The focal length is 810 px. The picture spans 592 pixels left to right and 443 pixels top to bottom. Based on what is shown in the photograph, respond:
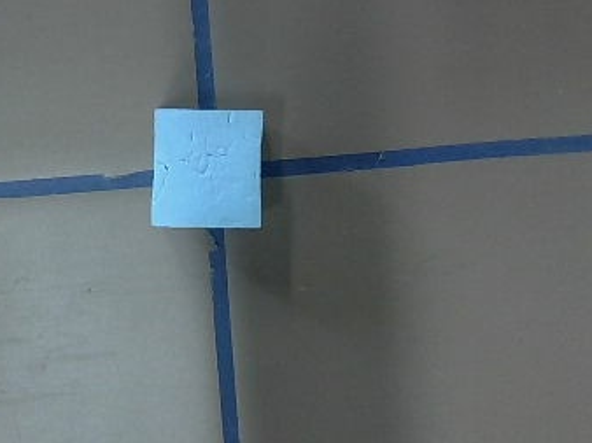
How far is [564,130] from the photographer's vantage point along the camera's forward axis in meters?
0.502

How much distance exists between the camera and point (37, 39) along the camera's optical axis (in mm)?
457

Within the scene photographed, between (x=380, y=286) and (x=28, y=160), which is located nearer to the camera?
(x=28, y=160)

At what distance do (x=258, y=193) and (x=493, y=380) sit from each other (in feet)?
0.665

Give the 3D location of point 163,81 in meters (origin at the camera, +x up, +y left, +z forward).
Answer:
(0.081, 0.077, 0.469)

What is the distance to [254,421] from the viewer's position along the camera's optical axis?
0.500m

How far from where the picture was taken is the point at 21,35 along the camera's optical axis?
45.6 cm

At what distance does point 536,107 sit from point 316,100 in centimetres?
13.0

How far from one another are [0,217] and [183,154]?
5.10 inches

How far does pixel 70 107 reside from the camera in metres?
0.464

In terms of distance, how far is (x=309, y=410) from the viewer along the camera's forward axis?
503 mm

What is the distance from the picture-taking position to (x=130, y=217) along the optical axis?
476mm

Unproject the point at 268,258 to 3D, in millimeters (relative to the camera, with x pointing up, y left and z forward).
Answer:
(-22, 16, 489)

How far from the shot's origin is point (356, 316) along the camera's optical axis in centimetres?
50.0

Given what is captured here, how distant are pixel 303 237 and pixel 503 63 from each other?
153mm

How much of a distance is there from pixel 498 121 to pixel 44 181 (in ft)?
0.884

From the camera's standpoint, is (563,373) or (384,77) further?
(563,373)

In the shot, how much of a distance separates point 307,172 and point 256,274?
0.068 meters

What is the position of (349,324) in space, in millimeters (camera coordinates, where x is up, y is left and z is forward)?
(-63, -32, 500)

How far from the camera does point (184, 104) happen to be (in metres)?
0.472
